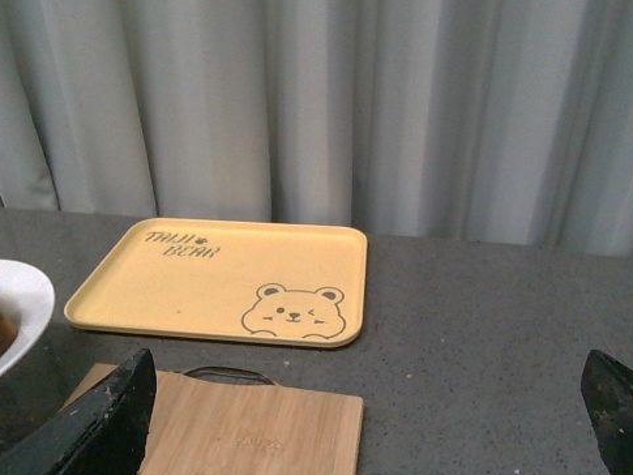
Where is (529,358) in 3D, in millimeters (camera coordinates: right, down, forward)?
(202, 115, 491)

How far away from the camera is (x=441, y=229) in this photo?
2.389ft

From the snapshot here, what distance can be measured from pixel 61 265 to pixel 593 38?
2.207ft

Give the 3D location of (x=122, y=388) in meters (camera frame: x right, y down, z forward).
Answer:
(-0.032, 0.025, 0.084)

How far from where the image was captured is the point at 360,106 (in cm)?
66.1

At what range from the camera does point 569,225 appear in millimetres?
693

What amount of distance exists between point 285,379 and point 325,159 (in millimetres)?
302

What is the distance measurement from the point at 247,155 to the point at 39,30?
290mm

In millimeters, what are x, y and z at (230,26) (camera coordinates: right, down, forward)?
(-98, -239, 592)

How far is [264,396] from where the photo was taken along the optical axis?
42.2 cm

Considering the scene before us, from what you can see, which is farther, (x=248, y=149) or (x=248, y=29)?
(x=248, y=149)

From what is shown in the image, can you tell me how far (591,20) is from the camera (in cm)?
55.4

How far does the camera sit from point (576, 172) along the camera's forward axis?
66.0 centimetres

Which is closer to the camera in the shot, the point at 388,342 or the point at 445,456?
the point at 445,456

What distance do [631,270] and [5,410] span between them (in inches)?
27.00

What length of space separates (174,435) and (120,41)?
1.543ft

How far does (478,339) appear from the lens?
514 mm

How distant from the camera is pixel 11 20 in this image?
2.111 feet

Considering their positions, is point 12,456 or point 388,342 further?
point 388,342

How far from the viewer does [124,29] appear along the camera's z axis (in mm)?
629

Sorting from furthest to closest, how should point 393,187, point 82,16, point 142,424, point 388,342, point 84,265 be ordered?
point 393,187, point 84,265, point 82,16, point 388,342, point 142,424

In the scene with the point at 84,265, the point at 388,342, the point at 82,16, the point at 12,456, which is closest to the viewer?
the point at 12,456

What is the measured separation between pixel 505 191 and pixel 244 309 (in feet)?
1.201
